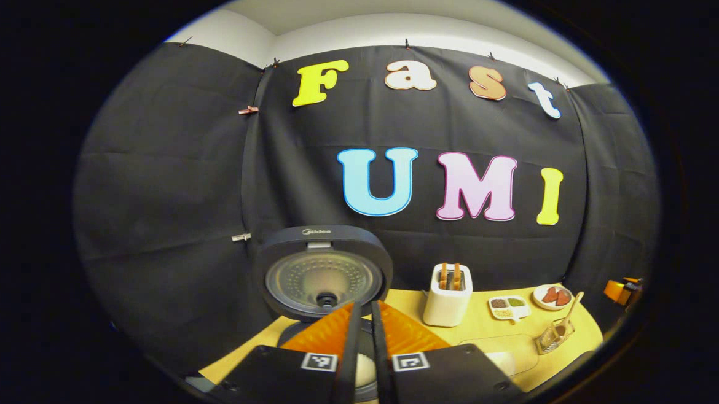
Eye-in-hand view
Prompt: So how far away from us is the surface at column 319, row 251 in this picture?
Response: ~0.25 m

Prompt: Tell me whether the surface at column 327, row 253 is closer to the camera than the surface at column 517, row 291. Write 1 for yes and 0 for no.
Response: 1

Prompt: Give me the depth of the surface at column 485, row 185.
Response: ~0.69 m

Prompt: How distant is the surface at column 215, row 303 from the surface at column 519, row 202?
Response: ~1.45 m

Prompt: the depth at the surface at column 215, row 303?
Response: ~0.59 m

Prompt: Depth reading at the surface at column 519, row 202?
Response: ~0.65 m

